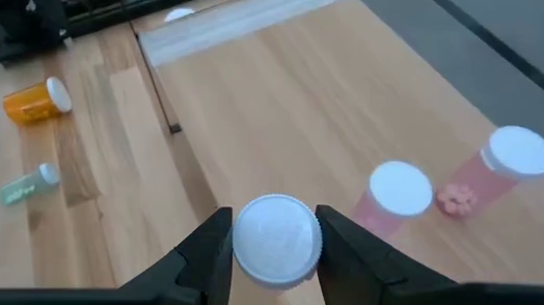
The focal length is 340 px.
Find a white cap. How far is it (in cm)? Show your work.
Location: (276, 226)
Edges: (277, 194), (277, 287)
Size in pixels = 287 - 194 = 93 px
Real size ~ 2.7 cm
Depth = focal length * real size / size in pixels = 340 * 2.7 / 93 = 9.9 cm
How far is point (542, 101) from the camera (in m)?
1.37
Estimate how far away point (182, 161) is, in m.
0.40
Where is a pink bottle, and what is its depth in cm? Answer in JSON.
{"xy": [514, 159], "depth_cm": 14.7}
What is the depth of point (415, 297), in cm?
5.3
